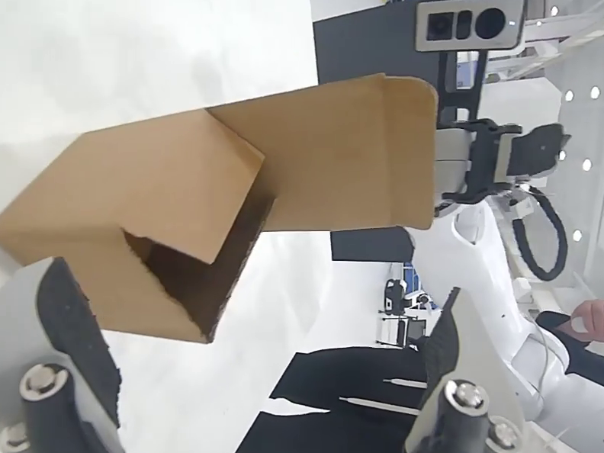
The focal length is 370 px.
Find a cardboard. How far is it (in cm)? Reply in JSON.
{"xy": [157, 210], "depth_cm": 13.8}
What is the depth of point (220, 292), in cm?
16.8
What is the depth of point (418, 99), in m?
0.140
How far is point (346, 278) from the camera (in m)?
3.780
